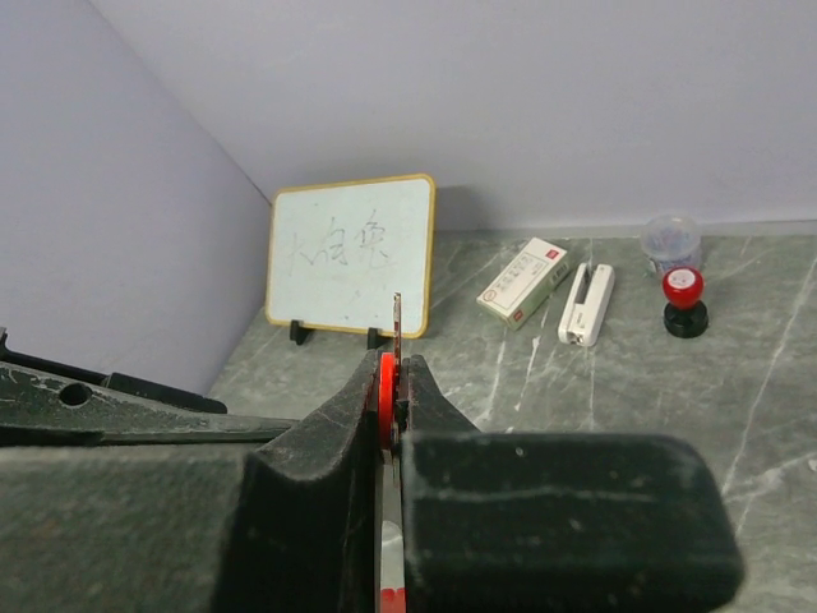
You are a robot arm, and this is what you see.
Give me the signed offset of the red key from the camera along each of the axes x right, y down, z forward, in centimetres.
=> (-0.7, 1.9, 10.7)
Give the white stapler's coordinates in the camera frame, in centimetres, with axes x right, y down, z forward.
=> (18.9, 0.2, 55.7)
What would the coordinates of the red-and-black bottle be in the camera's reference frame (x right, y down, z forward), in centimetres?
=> (25.5, -0.1, 47.7)
